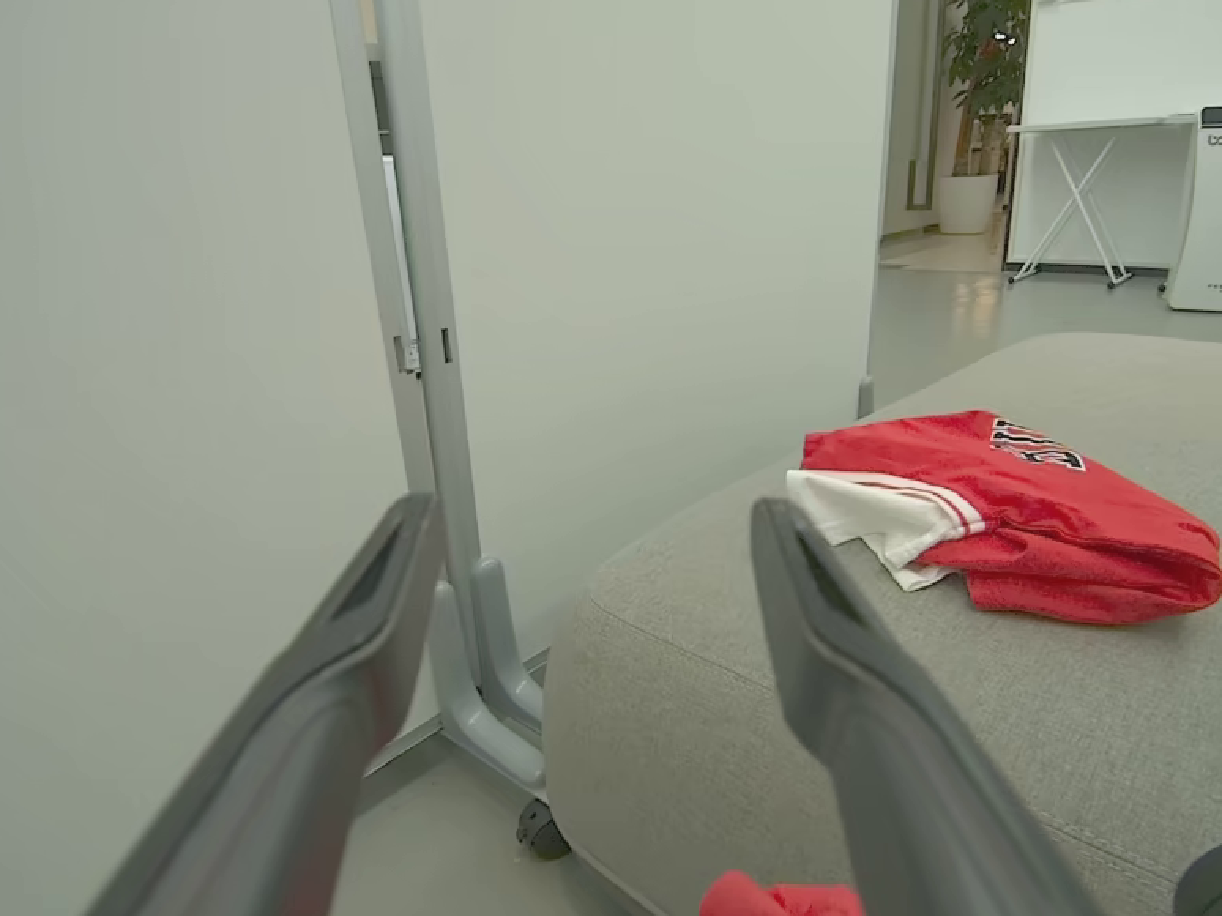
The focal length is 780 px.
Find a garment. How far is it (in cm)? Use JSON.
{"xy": [961, 492], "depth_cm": 51.3}
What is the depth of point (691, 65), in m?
0.918
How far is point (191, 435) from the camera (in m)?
0.607
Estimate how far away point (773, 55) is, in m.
1.026
